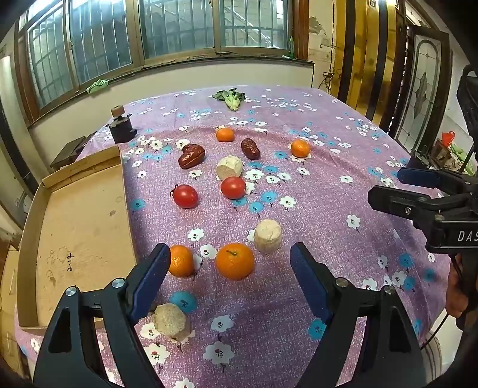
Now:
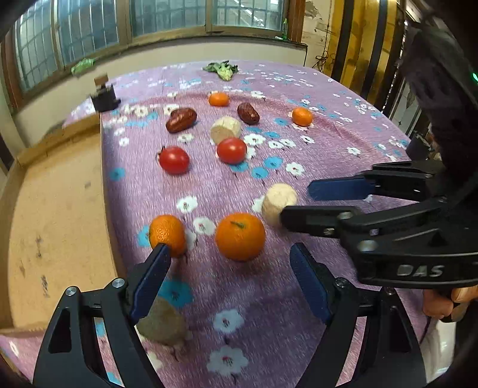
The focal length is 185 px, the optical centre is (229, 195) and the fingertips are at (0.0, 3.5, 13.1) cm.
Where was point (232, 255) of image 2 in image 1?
[228, 275]
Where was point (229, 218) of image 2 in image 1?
[226, 247]
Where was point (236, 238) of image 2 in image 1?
[230, 263]
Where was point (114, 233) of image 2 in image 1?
[137, 256]
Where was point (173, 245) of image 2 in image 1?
[184, 267]
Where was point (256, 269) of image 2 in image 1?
[246, 286]
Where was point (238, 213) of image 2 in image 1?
[235, 242]
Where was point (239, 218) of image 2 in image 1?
[234, 247]
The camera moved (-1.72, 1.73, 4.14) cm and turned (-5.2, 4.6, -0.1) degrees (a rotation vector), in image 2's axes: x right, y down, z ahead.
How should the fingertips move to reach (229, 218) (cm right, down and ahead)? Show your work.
Same point in image 1: (226, 247)
Lens distortion: small
Without the rotation = (226, 247) rotated by (5.2, -4.6, 0.1) degrees = (211, 229)
Shift in x = 211 - 229 = -18 px
Pixels from centre = 211 - 229 = -18 px
Depth = (focal length · move right - pixels from centre · move ahead) / shift = (185 · (-1.72) - (-18) · 4.14) / (-18) = (-318.2 - (-74.52)) / (-18) = -243.68 / (-18) = 13.5 cm
Right of the camera = (x - centre x) · depth / focal length = (229 - 229) · 13.5 / 185 = 0.0 cm
Down from the camera = (y - centre y) · depth / focal length = (218 - 195) · 13.5 / 185 = 1.7 cm
From the fingertips = (right, down, depth) - fingertips = (0.0, 1.7, 13.5) - (0.0, 3.5, 13.1) = (0.0, -1.8, 0.4) cm
Between the fingers? maybe
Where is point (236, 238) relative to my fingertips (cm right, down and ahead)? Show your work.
Same point in image 1: (230, 263)
Lens distortion: small
Without the rotation = (230, 263) rotated by (5.2, -4.6, 0.1) degrees = (215, 245)
Shift in x = 215 - 236 = -21 px
Pixels from centre = 215 - 229 = -14 px
Depth = (focal length · move right - pixels from centre · move ahead) / shift = (185 · (-1.72) - (-14) · 4.14) / (-21) = (-318.2 - (-57.96)) / (-21) = -260.24 / (-21) = 12.4 cm
Right of the camera = (x - centre x) · depth / focal length = (236 - 229) · 12.4 / 185 = 0.5 cm
Down from the camera = (y - centre y) · depth / focal length = (238 - 195) · 12.4 / 185 = 2.9 cm
From the fingertips = (right, down, depth) - fingertips = (0.5, 2.9, 12.4) - (0.0, 3.5, 13.1) = (0.5, -0.6, -0.7) cm
Between the fingers? yes
